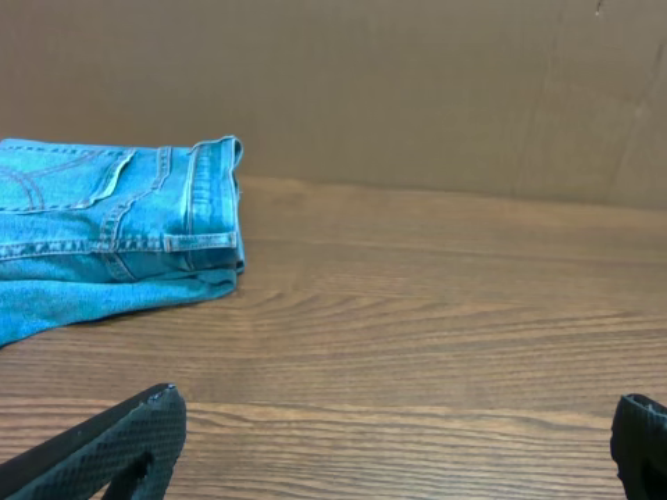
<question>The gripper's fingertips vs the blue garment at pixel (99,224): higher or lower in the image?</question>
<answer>Lower.</answer>
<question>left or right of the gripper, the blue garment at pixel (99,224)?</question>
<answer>Left.</answer>
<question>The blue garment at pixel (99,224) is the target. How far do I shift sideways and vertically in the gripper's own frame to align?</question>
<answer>8.8 in to the left and 2.2 in down.</answer>
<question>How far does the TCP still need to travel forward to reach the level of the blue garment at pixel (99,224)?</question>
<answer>~9.2 in.</answer>
